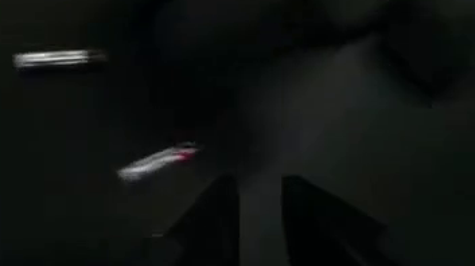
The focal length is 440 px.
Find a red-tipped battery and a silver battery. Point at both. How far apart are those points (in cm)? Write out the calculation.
Red-tipped battery: at (156, 161), depth ~ 23.2 cm
Silver battery: at (59, 59), depth ~ 23.9 cm
Difference in the image plane ~ 7.7 cm
Depth difference = 23.9 - 23.2 = 0.7 cm
Total distance = sqrt(difference in the image plane**2 + depth difference**2) = sqrt(7.7**2 + 0.7**2) = 7.7 cm
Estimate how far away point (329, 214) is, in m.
0.081
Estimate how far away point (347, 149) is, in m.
0.280
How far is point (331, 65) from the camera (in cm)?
29.4
